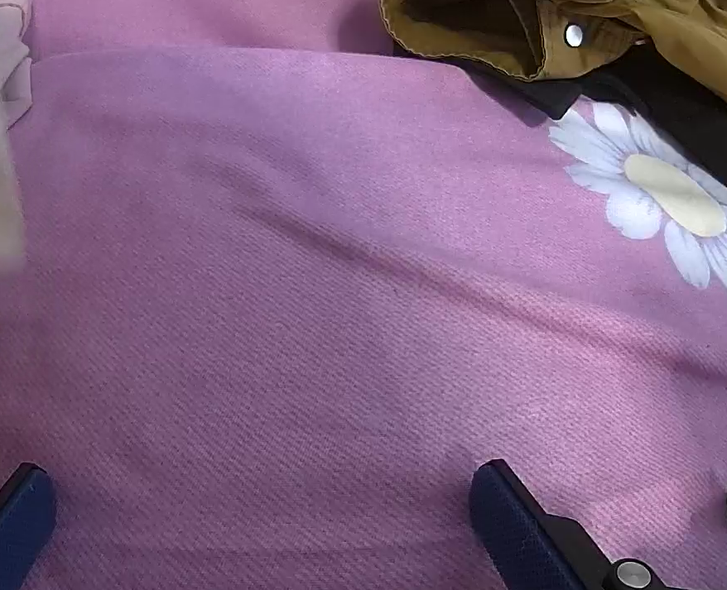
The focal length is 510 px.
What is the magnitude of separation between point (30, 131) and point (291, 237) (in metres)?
0.136

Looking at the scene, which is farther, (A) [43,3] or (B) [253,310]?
(A) [43,3]

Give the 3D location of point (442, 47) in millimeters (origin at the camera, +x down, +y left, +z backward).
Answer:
(-136, -49, -260)

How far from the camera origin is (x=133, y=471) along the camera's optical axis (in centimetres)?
10.6

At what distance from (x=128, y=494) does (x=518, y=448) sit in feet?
0.322

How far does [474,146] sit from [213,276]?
12.7cm

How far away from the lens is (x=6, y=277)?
0.440ft

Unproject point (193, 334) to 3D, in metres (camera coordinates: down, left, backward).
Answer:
(0.011, 0.046, -0.133)

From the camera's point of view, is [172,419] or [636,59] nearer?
[172,419]

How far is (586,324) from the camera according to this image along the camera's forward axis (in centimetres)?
15.6

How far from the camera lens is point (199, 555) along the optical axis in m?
0.097

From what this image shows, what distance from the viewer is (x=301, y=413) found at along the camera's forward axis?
0.124 metres

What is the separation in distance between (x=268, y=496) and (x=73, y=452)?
5.0 cm

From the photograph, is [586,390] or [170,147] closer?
[586,390]

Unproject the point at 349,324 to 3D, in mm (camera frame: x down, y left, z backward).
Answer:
(8, 4, -143)

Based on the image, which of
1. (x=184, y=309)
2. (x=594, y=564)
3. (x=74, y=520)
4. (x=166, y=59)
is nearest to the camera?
(x=594, y=564)

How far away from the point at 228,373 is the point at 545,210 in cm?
13.6

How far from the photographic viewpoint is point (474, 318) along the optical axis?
0.151m

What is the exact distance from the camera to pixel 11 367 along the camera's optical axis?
115mm

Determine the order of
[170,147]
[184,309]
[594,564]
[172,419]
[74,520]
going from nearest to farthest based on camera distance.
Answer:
[594,564] → [74,520] → [172,419] → [184,309] → [170,147]

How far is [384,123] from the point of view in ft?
0.695

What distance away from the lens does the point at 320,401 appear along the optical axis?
127 millimetres

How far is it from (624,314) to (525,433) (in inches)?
2.57
